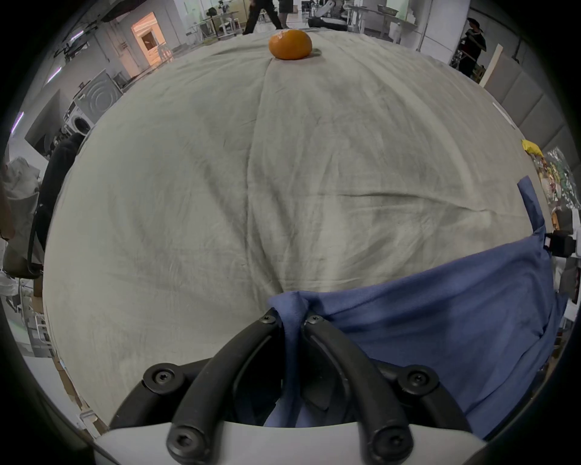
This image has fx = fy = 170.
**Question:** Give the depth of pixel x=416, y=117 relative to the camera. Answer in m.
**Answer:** 0.133 m

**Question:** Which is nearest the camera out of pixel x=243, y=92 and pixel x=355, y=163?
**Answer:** pixel x=355, y=163

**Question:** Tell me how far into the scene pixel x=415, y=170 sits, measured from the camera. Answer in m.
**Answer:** 0.117 m

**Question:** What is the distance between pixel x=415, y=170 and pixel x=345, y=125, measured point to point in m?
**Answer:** 0.074 m

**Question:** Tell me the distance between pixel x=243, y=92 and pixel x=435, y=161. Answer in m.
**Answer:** 0.223 m

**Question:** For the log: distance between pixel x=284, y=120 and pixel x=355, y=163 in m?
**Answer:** 0.077 m

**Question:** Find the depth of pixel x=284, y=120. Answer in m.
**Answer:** 0.138 m

